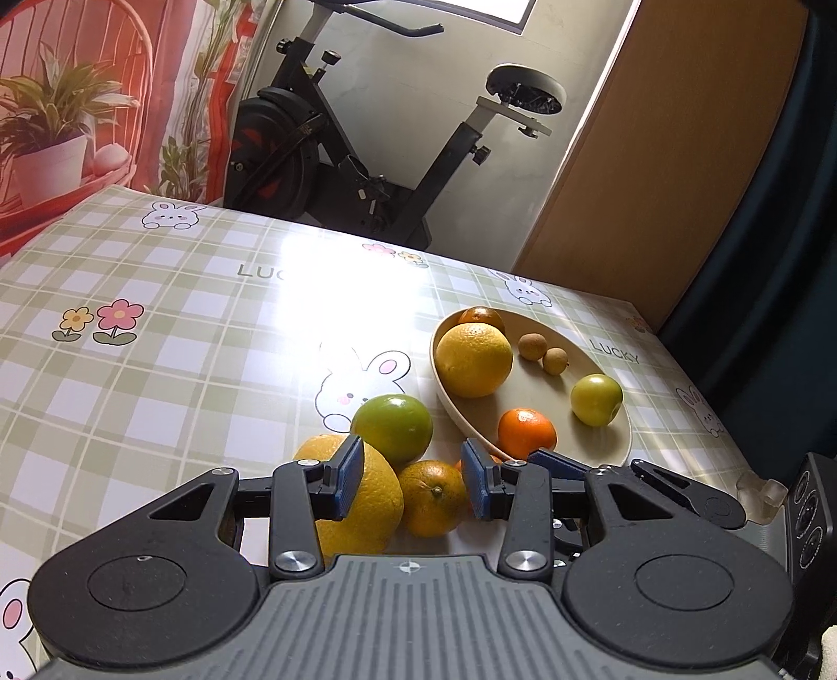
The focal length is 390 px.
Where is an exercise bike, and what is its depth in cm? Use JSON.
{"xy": [277, 176], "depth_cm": 106.7}
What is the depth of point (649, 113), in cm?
46.1
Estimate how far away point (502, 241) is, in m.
1.37
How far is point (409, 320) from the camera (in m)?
0.36
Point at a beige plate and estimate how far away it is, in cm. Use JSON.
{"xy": [527, 388], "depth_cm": 33.4}
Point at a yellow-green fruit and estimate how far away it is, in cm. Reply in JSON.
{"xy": [370, 525], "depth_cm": 15.9}
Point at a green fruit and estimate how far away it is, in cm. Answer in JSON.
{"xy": [393, 423], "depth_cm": 21.2}
